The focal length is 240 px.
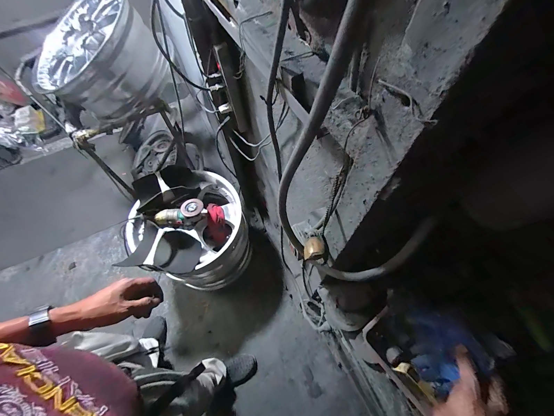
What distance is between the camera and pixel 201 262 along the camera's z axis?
0.94 m

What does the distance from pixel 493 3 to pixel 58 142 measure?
2.25m

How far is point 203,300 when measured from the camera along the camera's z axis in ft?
3.99

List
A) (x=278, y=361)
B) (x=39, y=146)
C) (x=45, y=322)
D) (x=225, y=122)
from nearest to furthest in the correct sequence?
(x=45, y=322) < (x=225, y=122) < (x=278, y=361) < (x=39, y=146)

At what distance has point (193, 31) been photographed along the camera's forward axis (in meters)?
0.60

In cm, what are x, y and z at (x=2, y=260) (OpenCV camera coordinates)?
(-151.3, 28.8, 130.9)

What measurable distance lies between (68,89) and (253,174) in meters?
0.73

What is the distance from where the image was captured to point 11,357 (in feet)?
0.75

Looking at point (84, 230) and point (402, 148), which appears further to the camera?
point (84, 230)

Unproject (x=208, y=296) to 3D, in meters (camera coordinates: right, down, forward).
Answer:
(-0.352, 0.457, 1.224)

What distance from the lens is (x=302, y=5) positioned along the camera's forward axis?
287 millimetres

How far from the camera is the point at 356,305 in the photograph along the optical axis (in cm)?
59.6

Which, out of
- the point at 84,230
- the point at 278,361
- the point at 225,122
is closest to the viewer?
the point at 225,122

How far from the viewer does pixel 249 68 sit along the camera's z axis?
55.6cm

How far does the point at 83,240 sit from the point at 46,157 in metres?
0.74

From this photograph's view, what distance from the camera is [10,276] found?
1.26 metres

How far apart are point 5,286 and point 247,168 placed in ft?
4.65

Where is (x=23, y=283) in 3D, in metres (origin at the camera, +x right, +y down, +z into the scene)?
(-1.349, 0.402, 1.262)

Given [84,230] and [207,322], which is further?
[84,230]

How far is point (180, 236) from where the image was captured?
114.3cm

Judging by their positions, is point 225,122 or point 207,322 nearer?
point 225,122

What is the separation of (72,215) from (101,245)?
1.109 ft

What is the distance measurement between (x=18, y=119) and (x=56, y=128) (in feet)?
0.62
